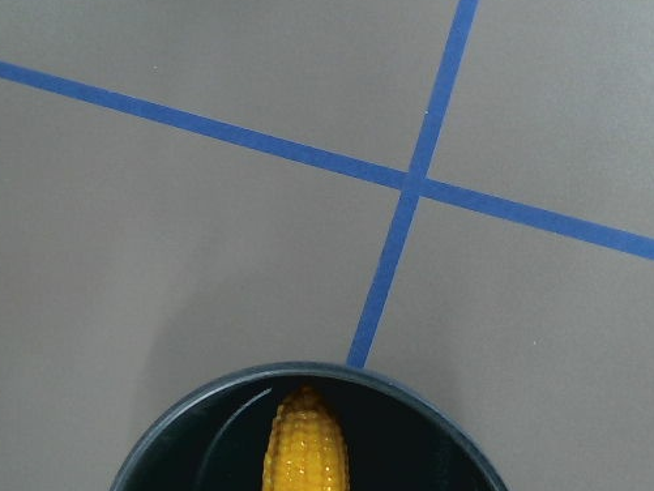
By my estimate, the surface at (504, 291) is 31.1 centimeters from the camera.
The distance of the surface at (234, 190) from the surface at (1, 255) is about 14.8 centimeters.
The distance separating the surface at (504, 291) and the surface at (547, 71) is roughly 11.7 centimeters.
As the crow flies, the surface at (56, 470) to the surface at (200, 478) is 8.9 centimeters.
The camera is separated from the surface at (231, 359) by 32.5 centimeters.
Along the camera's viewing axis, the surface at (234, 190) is 33.7 centimeters out.
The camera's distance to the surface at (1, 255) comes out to 35.1 centimeters.
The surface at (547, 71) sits 32.3 centimeters from the camera.
